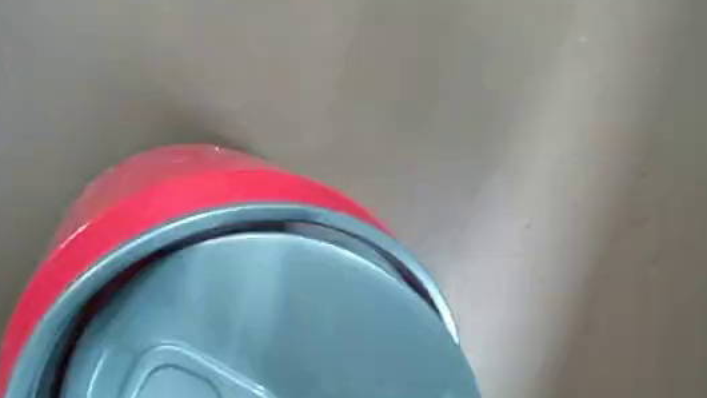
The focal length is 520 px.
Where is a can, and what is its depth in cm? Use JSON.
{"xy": [216, 303], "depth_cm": 15.7}
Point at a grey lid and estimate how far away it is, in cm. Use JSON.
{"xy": [204, 378], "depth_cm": 16.0}
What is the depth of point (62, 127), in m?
0.309
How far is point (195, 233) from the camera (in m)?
0.151
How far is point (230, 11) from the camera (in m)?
0.330
